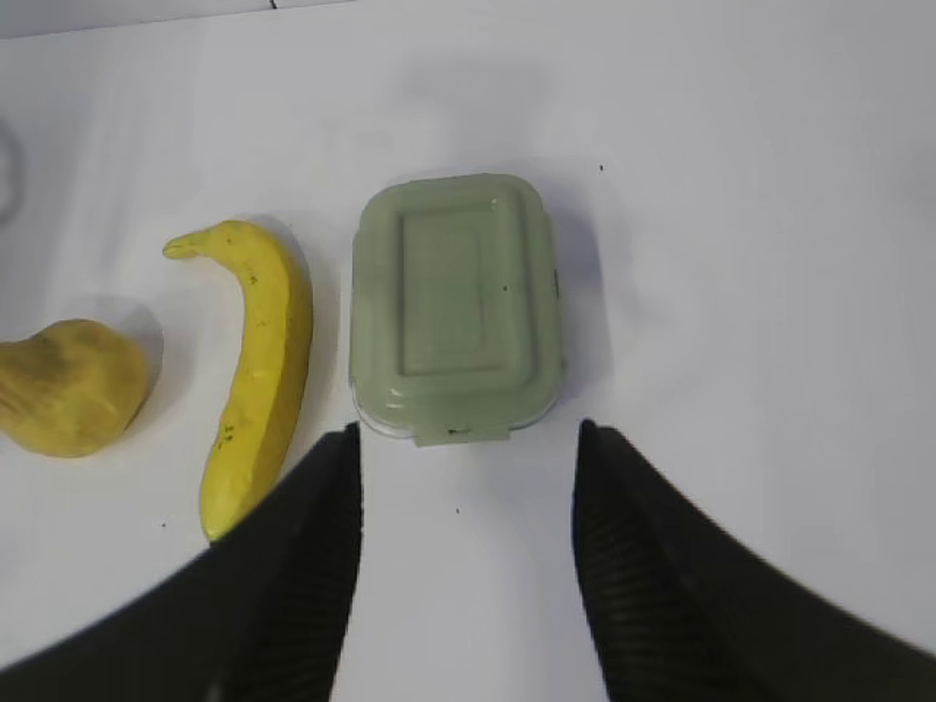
**In the picture, would the lunch box located at x=457, y=300 be moved right or left to get to the banana?**
left

**If the gripper were moved 12 centimetres forward, would its fingertips pass beyond the banana? True or false?**
false

